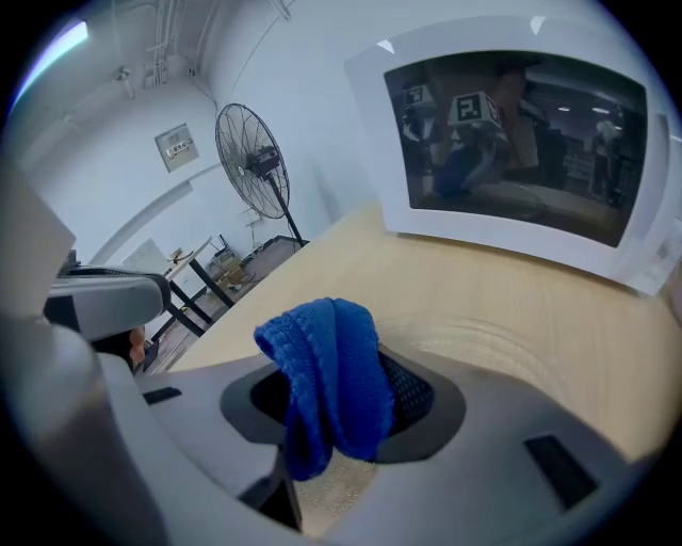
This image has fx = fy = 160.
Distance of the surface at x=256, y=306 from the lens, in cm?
The camera is 22.5 cm from the surface at x=256, y=306.

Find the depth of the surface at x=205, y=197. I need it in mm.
1667 mm or so.

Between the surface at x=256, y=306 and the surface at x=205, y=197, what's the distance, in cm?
About 244.4 cm apart.

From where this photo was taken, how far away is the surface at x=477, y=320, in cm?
Close to 11.6 cm.

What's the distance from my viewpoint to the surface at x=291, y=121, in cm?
Maybe 99.8 cm.

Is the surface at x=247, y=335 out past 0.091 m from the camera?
Yes.

